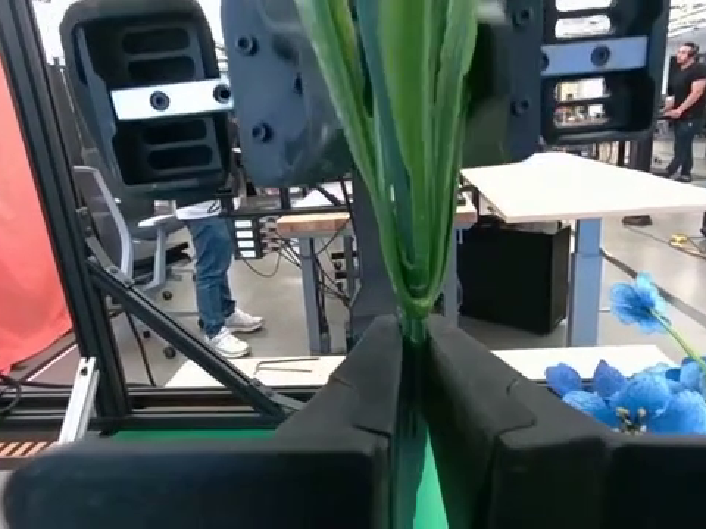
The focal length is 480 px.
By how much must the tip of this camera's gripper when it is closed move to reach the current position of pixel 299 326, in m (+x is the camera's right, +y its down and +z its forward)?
(-0.316, 0.337, 2.618)

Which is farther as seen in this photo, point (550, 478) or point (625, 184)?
point (625, 184)

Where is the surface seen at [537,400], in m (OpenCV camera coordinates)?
(0.026, 0.019, 0.066)

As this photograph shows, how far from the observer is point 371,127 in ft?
0.305

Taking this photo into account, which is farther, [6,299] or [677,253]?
[677,253]

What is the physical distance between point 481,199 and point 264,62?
1941 millimetres

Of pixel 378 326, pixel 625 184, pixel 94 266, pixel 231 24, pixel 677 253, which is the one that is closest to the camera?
pixel 378 326

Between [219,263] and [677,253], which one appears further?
[677,253]

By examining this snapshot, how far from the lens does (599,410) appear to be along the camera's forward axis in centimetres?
12.9

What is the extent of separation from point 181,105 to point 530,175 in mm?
2374

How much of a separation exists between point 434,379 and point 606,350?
28.19 inches

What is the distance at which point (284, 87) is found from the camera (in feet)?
0.503

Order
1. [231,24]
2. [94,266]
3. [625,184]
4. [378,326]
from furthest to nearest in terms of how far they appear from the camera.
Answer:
[625,184] > [94,266] > [231,24] > [378,326]

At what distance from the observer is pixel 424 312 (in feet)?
0.318

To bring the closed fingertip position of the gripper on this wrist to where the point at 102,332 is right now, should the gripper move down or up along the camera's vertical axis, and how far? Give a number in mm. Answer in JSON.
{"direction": "down", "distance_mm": 68}

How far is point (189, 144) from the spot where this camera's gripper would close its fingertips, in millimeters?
100

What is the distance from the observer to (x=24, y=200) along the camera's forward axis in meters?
2.810

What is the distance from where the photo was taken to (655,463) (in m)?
0.034

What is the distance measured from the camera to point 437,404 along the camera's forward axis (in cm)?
8.6

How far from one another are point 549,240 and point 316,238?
1.114 metres

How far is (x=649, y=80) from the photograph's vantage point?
0.536 feet

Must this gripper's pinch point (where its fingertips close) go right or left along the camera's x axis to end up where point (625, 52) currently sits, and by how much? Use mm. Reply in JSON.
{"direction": "right", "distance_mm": 80}

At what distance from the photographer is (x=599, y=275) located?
1.777 meters

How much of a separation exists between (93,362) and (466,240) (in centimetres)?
209.1

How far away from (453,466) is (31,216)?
3.403 metres

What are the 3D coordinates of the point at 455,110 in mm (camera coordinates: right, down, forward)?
(20, -30, 92)

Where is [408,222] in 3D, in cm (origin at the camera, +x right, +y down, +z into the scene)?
(1.1, -0.8, 9.3)
